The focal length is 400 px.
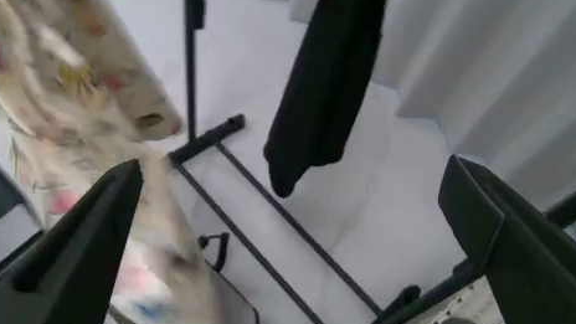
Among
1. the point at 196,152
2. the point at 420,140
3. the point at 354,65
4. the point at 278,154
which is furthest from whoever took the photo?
the point at 420,140

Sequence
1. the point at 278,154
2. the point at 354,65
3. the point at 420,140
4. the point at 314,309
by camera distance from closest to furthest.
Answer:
1. the point at 354,65
2. the point at 278,154
3. the point at 314,309
4. the point at 420,140

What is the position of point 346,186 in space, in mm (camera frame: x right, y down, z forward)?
(176, 76, 1230)

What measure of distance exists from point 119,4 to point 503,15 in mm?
1266

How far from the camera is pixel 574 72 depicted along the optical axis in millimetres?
1028

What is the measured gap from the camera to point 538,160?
115.9cm

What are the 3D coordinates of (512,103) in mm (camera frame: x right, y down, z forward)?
(627, -163, 1170)

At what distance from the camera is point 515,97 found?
45.34 inches

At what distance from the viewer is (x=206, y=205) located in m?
1.092

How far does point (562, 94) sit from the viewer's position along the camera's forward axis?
3.508ft

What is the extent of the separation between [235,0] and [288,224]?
38.20 inches

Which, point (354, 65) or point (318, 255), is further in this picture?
point (318, 255)

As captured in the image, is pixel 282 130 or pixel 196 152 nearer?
pixel 282 130

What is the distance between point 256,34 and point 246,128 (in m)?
0.452

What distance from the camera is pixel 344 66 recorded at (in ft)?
1.991

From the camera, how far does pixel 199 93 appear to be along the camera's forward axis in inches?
51.67

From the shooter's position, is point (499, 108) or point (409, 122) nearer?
point (499, 108)

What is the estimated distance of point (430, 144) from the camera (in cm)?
138.4

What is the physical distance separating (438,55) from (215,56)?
73.2 cm

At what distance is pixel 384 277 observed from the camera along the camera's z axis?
108.8cm

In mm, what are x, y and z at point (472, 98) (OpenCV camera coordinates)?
(567, -195, 1282)

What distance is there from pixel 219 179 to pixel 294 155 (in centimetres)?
50.1

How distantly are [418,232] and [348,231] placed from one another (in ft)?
0.712
